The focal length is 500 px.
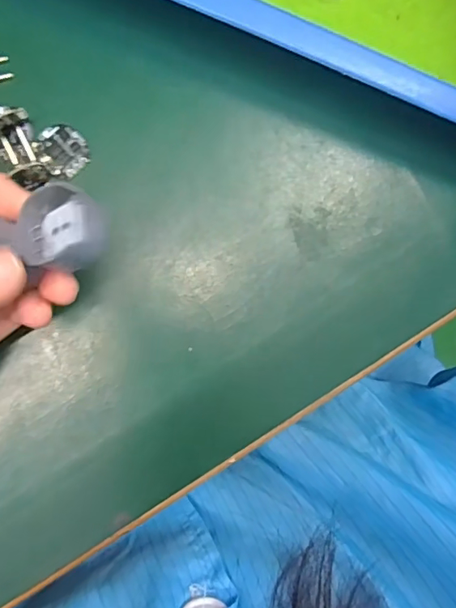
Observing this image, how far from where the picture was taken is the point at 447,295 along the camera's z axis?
10.56 inches

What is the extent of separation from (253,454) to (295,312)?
0.08 meters

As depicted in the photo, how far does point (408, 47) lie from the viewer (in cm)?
26.8

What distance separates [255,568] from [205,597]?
24mm

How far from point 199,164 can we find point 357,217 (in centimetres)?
8.3

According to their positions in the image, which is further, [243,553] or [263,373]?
[263,373]

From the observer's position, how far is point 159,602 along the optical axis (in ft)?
0.62

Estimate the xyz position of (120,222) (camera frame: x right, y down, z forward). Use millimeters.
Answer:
(-51, -38, 235)

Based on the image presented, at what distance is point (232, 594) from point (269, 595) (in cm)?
1.5

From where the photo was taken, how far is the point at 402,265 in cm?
26.4

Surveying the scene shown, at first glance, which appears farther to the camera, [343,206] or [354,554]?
[343,206]

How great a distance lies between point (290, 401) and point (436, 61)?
186 mm

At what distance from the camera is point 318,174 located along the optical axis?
257mm

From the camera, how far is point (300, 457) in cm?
26.9

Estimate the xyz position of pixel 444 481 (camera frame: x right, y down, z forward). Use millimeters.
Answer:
(104, 86, 248)

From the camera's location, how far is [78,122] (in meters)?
0.24

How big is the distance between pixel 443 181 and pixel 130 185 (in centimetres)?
15.7

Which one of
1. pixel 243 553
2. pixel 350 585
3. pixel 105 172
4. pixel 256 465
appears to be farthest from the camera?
pixel 256 465

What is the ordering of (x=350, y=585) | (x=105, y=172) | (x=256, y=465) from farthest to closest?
(x=256, y=465) > (x=105, y=172) > (x=350, y=585)

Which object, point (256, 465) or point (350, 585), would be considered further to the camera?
point (256, 465)

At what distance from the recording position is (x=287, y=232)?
0.836ft

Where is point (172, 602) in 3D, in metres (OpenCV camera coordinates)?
(-0.022, 0.118, 0.191)

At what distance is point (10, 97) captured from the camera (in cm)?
23.2
